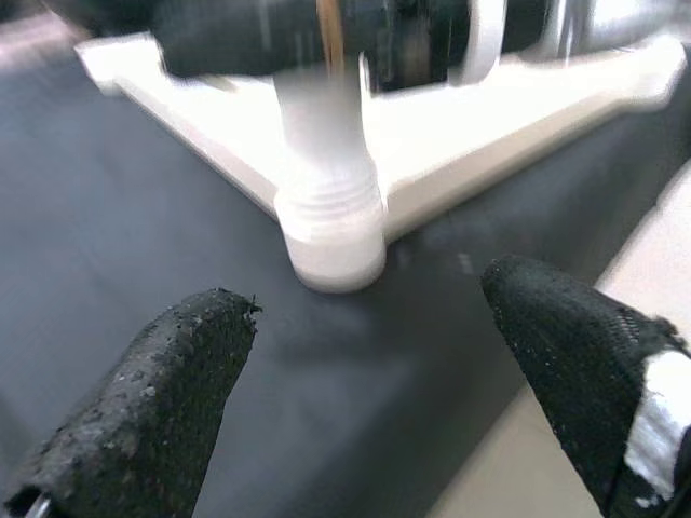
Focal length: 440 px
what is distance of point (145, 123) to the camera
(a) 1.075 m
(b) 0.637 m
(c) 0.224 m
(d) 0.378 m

d

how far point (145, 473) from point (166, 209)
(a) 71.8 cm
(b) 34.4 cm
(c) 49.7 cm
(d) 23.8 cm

d

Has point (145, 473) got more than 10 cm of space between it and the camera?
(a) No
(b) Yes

a

